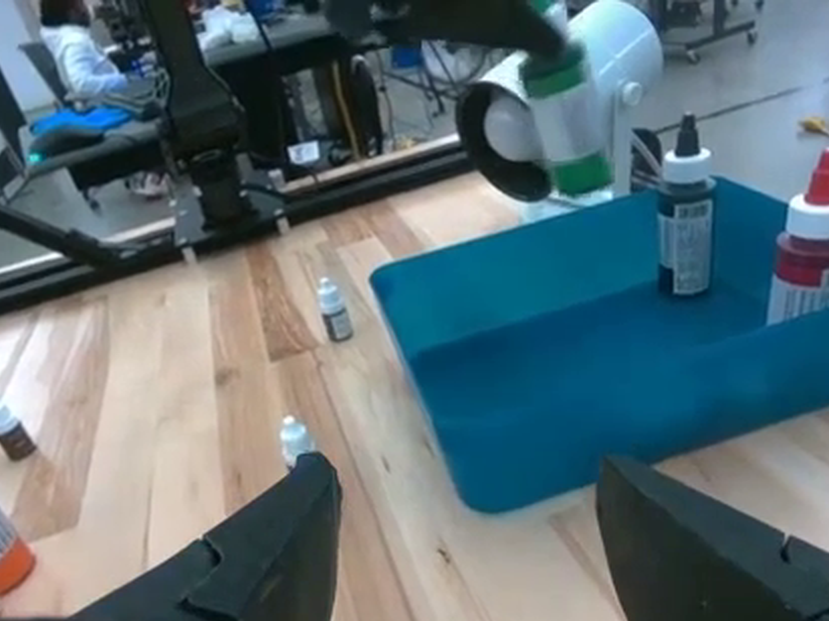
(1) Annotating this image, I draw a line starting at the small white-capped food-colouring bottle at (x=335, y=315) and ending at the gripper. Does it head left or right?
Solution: right
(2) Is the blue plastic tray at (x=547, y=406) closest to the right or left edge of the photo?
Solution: right
